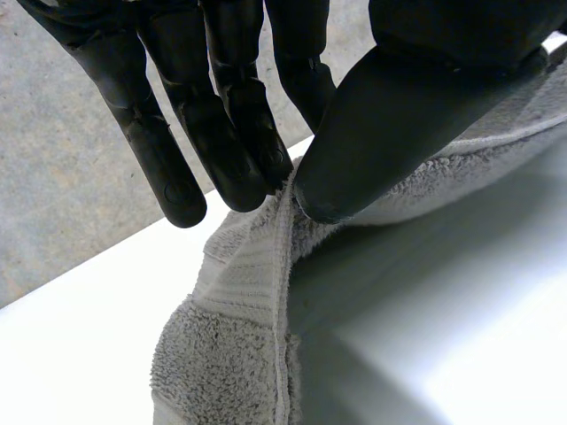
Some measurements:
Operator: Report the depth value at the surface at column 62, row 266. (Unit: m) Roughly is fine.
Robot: 0.63
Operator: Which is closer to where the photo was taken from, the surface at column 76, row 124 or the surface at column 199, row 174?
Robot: surface at column 76, row 124
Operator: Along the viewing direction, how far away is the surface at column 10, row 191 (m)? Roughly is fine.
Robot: 0.58
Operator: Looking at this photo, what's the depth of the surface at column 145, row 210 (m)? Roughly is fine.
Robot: 0.68
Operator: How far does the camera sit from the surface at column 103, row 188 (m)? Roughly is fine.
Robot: 0.64
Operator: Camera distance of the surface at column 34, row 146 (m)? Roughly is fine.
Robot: 0.58
